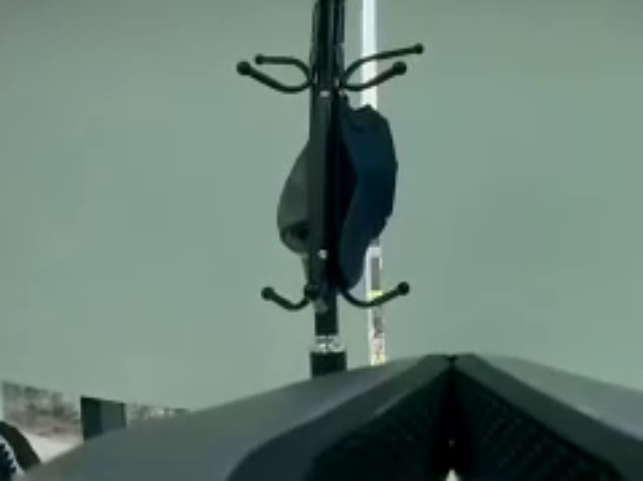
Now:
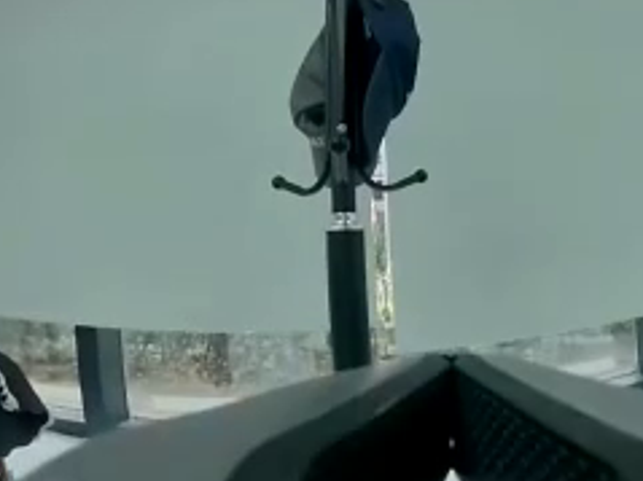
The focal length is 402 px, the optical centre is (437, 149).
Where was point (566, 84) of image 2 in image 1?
[560, 161]
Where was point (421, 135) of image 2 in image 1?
[414, 219]
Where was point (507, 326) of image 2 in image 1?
hidden
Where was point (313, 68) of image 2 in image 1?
[298, 183]
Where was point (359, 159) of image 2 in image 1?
[340, 284]
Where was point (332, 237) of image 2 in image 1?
[315, 358]
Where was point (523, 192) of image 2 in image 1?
[517, 273]
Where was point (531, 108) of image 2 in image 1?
[524, 187]
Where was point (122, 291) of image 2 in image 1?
[125, 366]
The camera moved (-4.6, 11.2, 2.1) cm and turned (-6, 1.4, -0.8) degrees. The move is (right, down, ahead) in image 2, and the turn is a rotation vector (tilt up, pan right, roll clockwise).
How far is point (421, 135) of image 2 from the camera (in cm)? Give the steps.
Same point in image 1: (414, 219)
Lens distortion: small
Without the rotation = (414, 219) rotated by (6, -1.4, 0.8) degrees = (404, 176)
Shift in y = 176 - 135 = 41 px
Pixels from centre = 176 - 149 = 27 px
Depth = (focal length * move down - pixels from centre * move ahead) / shift = (402 * 11.2 - 27 * 2.1) / 41 = (4502.4 - 56.7) / 41 = 4445.7 / 41 = 108.4 cm
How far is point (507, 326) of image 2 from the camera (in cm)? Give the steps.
Same point in image 1: hidden, so can't triangulate
Estimated depth ~ 99.7 cm
